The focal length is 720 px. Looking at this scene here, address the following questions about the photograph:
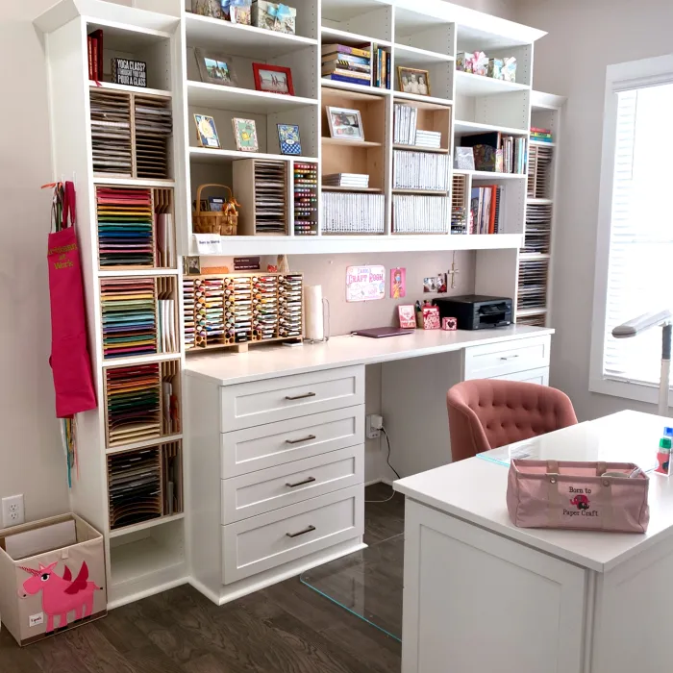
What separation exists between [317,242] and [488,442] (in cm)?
120

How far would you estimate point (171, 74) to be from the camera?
2883mm

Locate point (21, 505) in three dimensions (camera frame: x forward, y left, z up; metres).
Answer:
(3.02, 1.32, -0.71)

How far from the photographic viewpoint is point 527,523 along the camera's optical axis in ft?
5.85

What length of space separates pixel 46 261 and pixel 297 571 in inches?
67.7

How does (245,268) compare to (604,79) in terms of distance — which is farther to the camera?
(604,79)

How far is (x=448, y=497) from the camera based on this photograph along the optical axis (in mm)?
1979

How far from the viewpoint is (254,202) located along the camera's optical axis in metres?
3.14

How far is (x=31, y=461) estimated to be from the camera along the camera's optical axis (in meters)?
3.04

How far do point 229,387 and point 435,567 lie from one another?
3.91ft

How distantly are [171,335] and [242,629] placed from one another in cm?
121

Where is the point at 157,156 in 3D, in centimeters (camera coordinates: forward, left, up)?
(293, 73, 73)

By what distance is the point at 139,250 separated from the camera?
290 centimetres

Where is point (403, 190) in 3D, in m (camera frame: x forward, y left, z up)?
(3.72, -0.34, 0.75)

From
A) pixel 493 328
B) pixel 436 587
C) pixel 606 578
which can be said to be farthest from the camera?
pixel 493 328

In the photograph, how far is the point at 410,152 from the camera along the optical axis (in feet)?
12.2

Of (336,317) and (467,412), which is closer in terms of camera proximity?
(467,412)

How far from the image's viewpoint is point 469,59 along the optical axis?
3.97 m

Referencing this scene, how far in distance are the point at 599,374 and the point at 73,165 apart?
132 inches

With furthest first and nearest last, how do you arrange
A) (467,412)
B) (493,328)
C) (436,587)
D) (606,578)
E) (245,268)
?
(493,328), (245,268), (467,412), (436,587), (606,578)

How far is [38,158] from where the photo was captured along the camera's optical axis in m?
2.92

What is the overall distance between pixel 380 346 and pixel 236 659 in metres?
1.62
